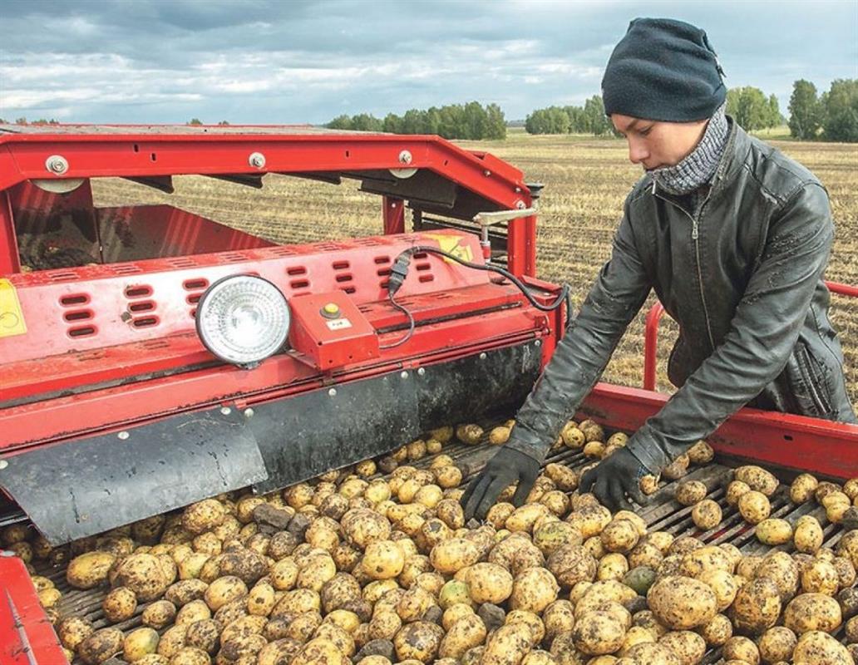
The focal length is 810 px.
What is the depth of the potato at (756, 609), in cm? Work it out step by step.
Opposite edges: (756, 578), (756, 634)
Actual span ≈ 15.2 cm
Apparent span = 634 − 578 = 56 px
Depth = focal length × actual span / apparent span = 810 × 15.2 / 56 = 219.9 cm
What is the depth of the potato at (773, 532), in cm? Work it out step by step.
Opposite edges: (755, 531), (793, 531)
Actual span ≈ 12.3 cm
Apparent span = 793 − 755 = 38 px
Depth = focal length × actual span / apparent span = 810 × 12.3 / 38 = 262.2 cm
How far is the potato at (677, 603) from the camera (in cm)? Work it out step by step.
Opposite edges: (647, 603), (717, 603)
Actual span ≈ 18.4 cm
Apparent span = 717 − 647 = 70 px
Depth = focal length × actual span / apparent span = 810 × 18.4 / 70 = 212.9 cm
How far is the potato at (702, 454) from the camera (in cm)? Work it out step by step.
Opposite edges: (686, 453), (714, 453)
Actual span ≈ 10.9 cm
Apparent span = 714 − 686 = 28 px
Depth = focal length × actual span / apparent span = 810 × 10.9 / 28 = 315.3 cm
